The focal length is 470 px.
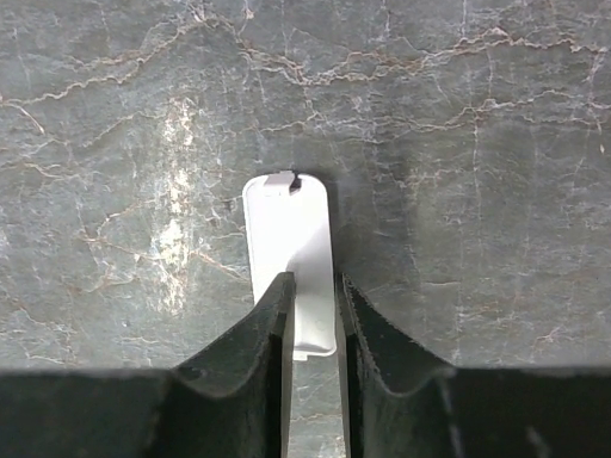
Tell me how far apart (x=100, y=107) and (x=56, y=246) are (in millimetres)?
50

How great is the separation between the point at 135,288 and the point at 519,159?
0.131 meters

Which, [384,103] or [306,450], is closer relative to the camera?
[384,103]

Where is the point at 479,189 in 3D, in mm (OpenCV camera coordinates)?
(53, -12, 141)

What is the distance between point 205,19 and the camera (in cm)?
13.4

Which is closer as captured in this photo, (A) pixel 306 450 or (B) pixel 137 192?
(B) pixel 137 192

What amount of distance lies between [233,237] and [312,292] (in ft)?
0.102

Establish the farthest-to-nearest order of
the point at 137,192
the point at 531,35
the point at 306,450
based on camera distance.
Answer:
the point at 306,450 > the point at 137,192 > the point at 531,35

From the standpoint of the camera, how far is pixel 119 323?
0.538 feet

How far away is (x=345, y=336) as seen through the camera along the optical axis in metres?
0.095

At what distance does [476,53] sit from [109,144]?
0.374 ft

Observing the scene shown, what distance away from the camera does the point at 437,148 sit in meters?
0.139

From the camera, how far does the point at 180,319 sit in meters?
0.162

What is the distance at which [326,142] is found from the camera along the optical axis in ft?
0.463

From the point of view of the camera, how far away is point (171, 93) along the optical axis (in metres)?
0.141

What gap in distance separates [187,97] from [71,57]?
3.7 cm

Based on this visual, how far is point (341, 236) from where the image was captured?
0.488ft

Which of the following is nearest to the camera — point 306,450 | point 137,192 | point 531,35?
point 531,35

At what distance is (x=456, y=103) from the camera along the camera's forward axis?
0.442ft

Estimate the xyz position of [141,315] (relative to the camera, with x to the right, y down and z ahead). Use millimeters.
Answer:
(-56, 30, 162)

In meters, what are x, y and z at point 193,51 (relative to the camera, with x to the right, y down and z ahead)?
(-0.033, -0.052, 0.137)

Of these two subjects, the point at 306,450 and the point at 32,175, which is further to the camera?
the point at 306,450
